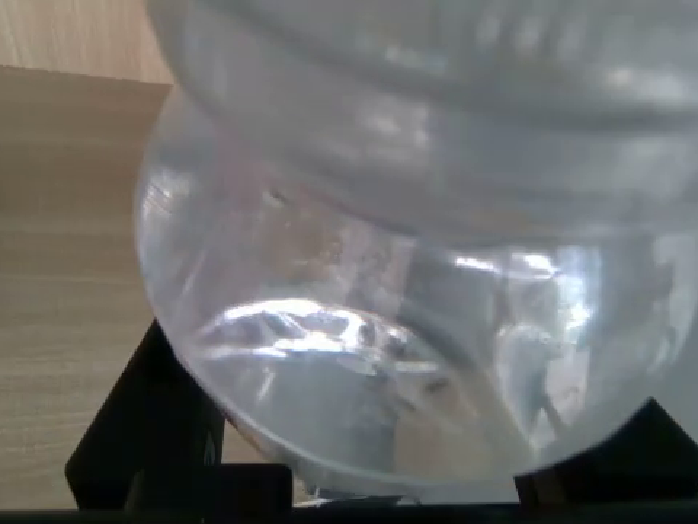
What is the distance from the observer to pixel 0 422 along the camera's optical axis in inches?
12.08

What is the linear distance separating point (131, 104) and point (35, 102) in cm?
10.0

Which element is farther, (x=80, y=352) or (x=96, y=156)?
(x=96, y=156)

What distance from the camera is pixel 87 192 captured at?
17.11 inches

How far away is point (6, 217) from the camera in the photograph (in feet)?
1.280

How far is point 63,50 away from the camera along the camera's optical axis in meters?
0.480

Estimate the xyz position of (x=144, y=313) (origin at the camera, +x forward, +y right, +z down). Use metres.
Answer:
(0.390, -0.178, 0.044)

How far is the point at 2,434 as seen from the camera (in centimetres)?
30.3

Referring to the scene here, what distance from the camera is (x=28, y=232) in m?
0.390

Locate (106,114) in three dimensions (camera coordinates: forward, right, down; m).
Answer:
(0.499, -0.274, -0.167)

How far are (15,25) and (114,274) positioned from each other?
29.5cm

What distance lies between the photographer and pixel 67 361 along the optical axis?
0.345 metres

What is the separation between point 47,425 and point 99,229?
0.181 metres

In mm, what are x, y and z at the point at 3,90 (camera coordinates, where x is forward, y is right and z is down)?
(467, -375, -186)

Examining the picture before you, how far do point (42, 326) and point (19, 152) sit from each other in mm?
199

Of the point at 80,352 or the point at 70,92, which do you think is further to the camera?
the point at 70,92

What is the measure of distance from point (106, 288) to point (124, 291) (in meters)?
0.015

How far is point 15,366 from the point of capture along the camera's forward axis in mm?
329

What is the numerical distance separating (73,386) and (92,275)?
0.328 feet

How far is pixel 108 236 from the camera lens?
416 millimetres
